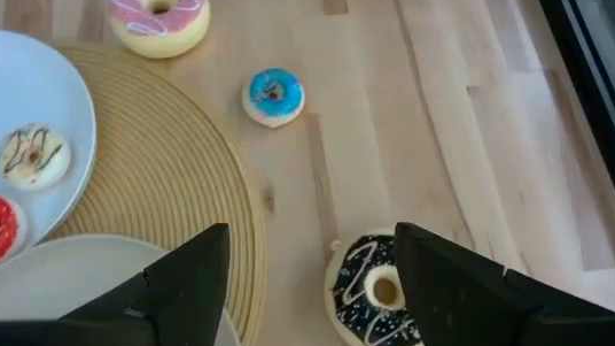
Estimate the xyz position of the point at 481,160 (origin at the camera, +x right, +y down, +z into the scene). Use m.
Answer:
(0.140, -0.010, 0.310)

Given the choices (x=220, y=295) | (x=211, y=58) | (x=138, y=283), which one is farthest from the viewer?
(x=211, y=58)

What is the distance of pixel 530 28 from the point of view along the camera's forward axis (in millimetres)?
359

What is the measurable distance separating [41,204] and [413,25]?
342 millimetres

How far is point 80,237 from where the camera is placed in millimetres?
230

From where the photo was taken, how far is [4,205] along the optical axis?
24.1 cm

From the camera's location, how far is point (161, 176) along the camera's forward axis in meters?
0.28

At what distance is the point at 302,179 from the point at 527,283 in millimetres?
225

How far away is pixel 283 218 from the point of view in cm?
28.0

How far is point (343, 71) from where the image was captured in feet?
1.07

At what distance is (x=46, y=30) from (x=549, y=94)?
443mm

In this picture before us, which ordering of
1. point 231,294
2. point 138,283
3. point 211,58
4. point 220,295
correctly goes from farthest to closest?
1. point 211,58
2. point 231,294
3. point 220,295
4. point 138,283

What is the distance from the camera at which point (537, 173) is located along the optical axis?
0.31 m

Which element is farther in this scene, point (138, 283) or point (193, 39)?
point (193, 39)

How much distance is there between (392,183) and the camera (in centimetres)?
29.7

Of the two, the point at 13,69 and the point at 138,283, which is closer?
the point at 138,283

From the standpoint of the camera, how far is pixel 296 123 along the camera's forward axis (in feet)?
1.00

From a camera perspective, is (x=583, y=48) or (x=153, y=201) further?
(x=583, y=48)

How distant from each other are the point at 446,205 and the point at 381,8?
0.19 metres

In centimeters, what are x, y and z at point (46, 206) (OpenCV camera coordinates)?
(-19.0, 2.4, 25.8)

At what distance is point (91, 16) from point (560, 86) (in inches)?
16.54

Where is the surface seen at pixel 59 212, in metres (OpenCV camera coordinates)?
(-0.175, 0.027, 0.251)

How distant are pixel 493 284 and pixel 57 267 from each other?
0.26 meters
